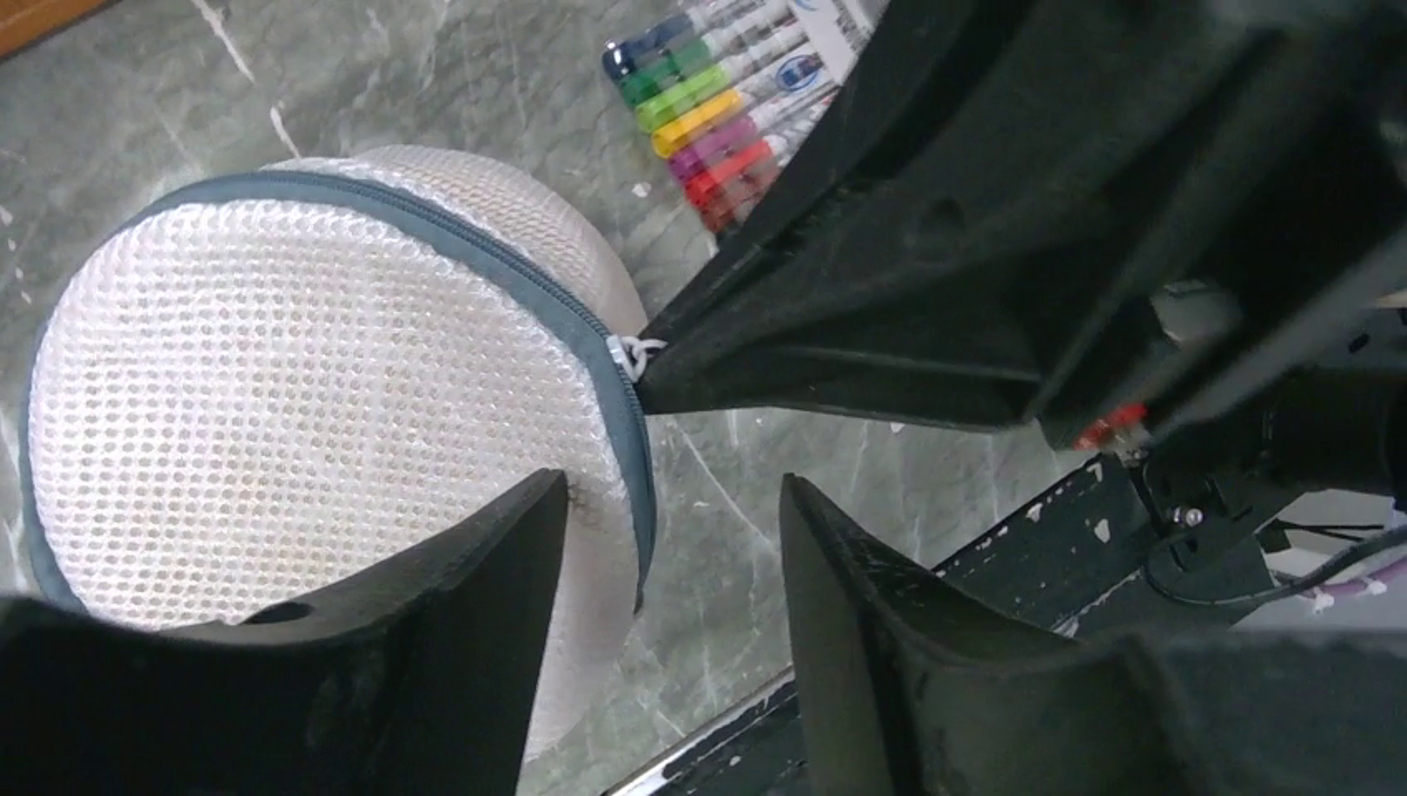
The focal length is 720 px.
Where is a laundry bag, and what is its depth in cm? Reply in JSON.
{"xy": [339, 344], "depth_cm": 14.5}
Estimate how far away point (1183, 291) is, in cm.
9.8
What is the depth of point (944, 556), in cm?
35.0
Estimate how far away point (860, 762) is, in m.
0.077
